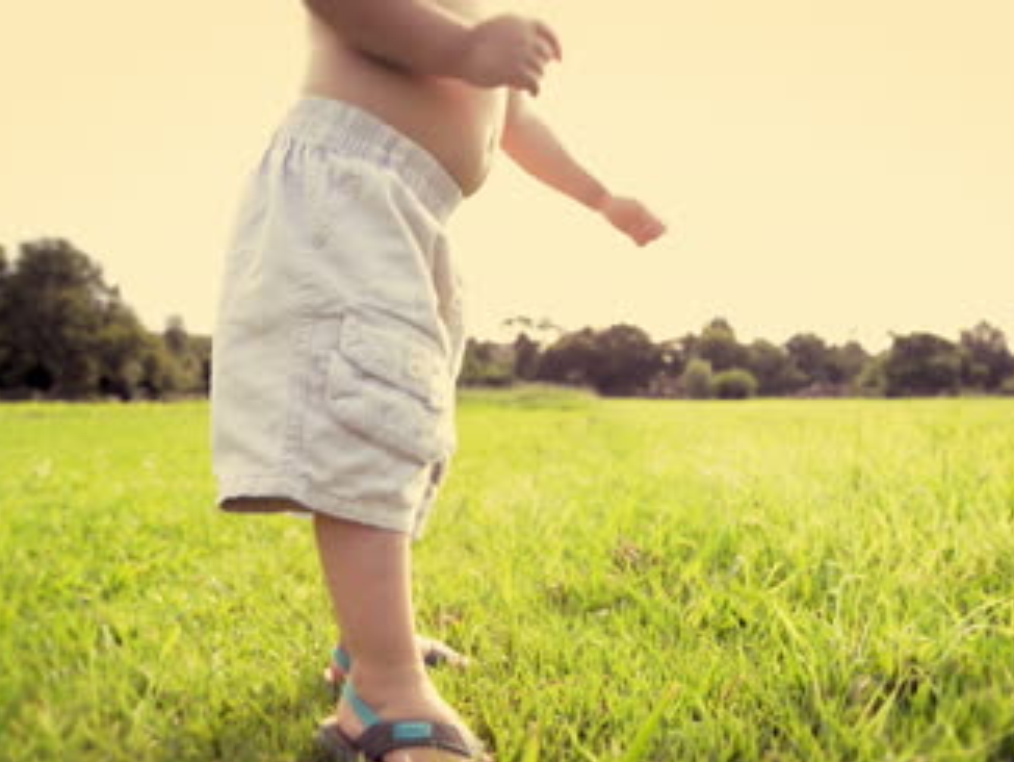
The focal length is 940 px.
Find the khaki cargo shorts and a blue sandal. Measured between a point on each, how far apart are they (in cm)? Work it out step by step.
Khaki cargo shorts: at (338, 326), depth ~ 61.7 cm
Blue sandal: at (391, 741), depth ~ 59.8 cm
Difference across the image ~ 26.9 cm
Depth difference = 61.7 - 59.8 = 1.9 cm
Distance = sqrt(difference across the image**2 + depth difference**2) = sqrt(26.9**2 + 1.9**2) = 27.0 cm
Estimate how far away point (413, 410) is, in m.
0.630
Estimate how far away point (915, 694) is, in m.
0.583
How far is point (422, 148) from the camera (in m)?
0.690
